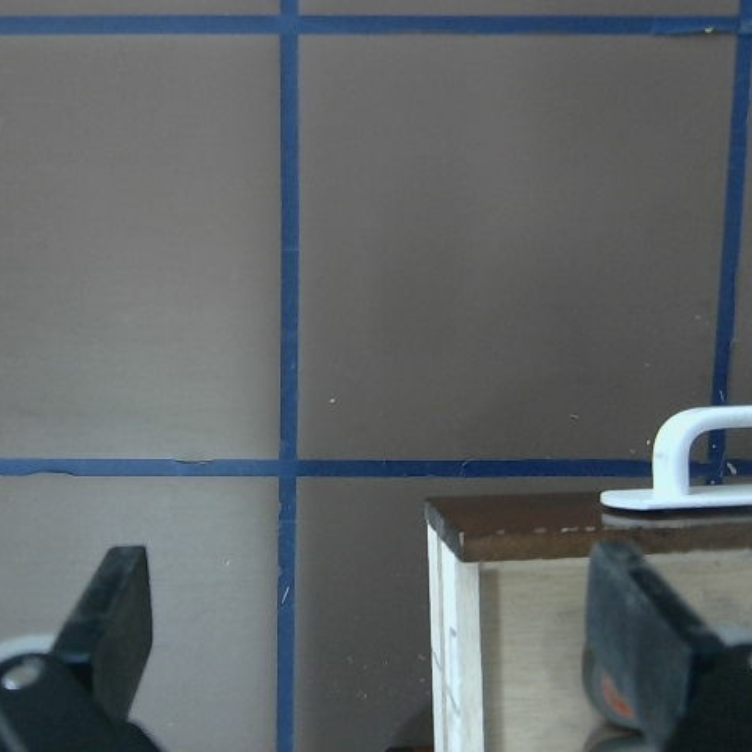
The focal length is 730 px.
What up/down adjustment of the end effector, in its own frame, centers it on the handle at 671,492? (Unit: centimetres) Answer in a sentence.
The up/down offset of the handle at 671,492 from the tool axis, in the tool frame, is 2.3 cm down.
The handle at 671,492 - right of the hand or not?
yes
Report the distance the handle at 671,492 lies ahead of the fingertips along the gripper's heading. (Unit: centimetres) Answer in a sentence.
Projected onto the approach axis, the distance from the fingertips to the handle at 671,492 comes to 9.7 cm.
